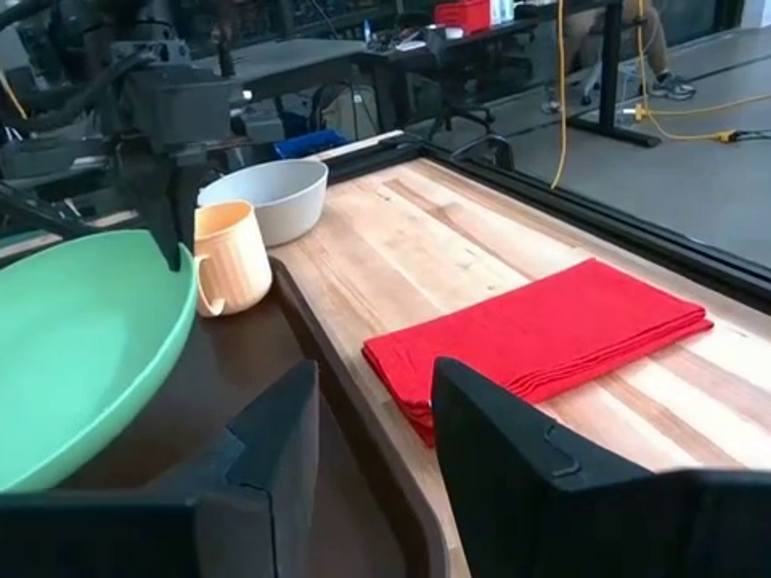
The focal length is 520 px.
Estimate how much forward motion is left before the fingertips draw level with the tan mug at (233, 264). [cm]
About 36.0 cm.

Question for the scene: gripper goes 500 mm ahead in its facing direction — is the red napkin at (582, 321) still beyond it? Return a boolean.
False

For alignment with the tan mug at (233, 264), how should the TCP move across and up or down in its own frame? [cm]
Move the gripper 9.4 cm left and 8.9 cm down.

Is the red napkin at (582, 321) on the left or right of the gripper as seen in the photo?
Right for the red napkin at (582, 321).

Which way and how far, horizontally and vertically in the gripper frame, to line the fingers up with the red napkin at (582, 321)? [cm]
Shift 18.1 cm right and 10.1 cm down.

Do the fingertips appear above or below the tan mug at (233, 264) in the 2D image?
In the 2D image, the fingertips are below the tan mug at (233, 264).

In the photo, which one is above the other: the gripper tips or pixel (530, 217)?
In the photo, pixel (530, 217) is above the gripper tips.

